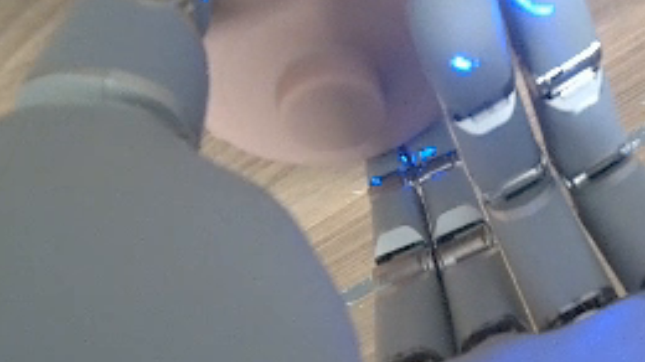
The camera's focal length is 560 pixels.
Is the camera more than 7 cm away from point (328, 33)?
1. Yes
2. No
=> 1
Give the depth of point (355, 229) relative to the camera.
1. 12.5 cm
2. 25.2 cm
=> 2
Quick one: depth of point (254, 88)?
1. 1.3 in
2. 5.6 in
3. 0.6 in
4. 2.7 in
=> 2
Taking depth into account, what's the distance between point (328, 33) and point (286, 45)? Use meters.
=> 0.010 m
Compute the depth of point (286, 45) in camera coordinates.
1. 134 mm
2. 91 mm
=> 1
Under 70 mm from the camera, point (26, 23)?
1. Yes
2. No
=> 2
